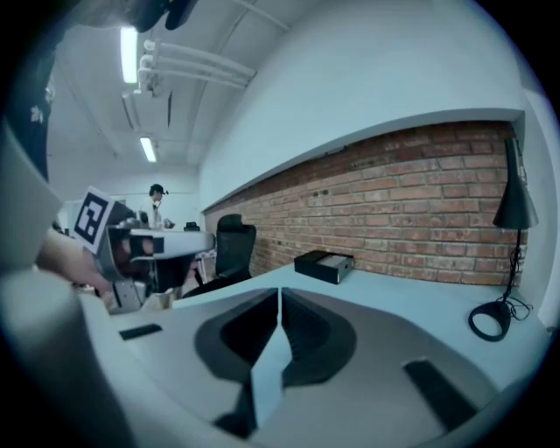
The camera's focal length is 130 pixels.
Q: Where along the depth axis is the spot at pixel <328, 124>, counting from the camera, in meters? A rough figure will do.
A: The camera is 0.53 meters from the spot at pixel <328, 124>.
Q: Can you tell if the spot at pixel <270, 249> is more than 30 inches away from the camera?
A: Yep
